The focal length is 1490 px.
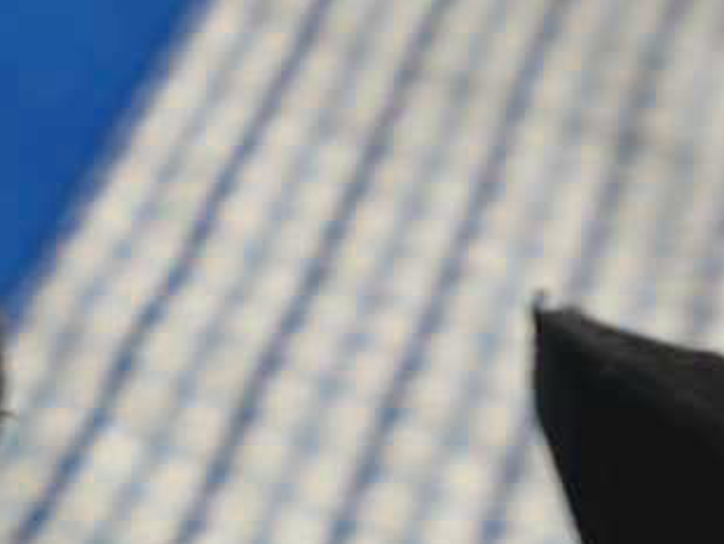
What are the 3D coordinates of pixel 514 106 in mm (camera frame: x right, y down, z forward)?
(36, -39, 360)

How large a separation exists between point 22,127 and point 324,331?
0.290 ft

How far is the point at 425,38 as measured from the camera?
37.0 centimetres

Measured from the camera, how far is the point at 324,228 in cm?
33.4

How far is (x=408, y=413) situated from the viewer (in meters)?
0.309

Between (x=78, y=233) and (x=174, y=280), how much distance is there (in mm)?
25

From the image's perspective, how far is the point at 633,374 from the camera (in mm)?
134

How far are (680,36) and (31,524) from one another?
0.656ft

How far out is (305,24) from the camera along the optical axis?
369 mm

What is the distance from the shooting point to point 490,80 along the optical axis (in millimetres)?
364

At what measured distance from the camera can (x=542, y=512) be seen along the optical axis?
29.9 centimetres

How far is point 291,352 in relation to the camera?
315mm

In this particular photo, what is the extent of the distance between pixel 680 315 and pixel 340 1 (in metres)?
0.116

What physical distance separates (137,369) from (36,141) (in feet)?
0.217

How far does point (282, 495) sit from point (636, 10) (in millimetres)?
163

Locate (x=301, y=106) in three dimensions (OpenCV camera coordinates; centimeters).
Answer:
(-1.4, -3.9, 35.4)

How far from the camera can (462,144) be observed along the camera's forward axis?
1.153ft

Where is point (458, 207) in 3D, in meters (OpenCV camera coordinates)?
(0.022, -0.015, 0.341)
